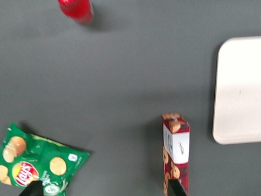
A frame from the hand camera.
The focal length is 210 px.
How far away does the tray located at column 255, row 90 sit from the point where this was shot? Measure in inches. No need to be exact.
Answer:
22 inches
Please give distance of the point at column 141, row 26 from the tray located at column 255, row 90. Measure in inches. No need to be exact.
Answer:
13 inches
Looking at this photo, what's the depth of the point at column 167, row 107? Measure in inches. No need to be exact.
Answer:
22 inches
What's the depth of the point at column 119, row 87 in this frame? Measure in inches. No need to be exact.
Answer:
21 inches
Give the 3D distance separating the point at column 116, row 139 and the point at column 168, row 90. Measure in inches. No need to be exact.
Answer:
7 inches
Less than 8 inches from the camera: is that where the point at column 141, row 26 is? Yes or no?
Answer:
no
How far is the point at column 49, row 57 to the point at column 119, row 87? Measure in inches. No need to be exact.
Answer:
7 inches
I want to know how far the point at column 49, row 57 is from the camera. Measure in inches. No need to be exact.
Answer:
19 inches
